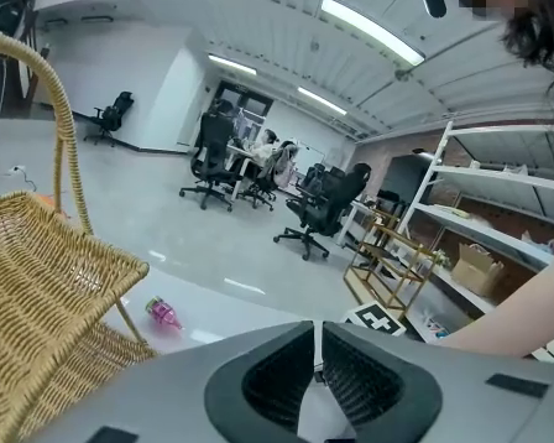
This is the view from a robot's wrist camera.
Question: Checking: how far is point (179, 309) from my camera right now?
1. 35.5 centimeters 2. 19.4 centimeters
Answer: 1.

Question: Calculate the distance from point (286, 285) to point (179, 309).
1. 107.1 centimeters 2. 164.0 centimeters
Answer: 1.

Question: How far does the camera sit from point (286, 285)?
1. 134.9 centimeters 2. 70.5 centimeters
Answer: 1.

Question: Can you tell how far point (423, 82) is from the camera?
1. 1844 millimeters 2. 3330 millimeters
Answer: 1.

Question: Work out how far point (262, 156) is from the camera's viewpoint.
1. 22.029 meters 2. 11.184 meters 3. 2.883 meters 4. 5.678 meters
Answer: 3.

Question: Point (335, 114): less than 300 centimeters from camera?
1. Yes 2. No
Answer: 2.

